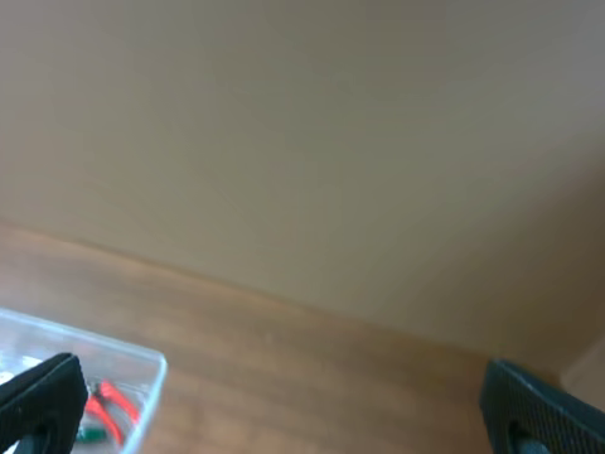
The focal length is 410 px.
- distance from camera to the surface at <382, 98> (centimetres): 60.9
- the surface at <211, 331> camera depth (centimetres): 78.5
- depth of the surface at <260, 280> (centimetres): 87.8
- the surface at <506, 250> depth value (centimetres): 72.7
- distance camera to the surface at <551, 433> (centimetres): 7.4
- measured depth of the surface at <120, 157> (centimetres): 74.9
- the surface at <480, 155> depth (from camera) (centimetres): 63.4
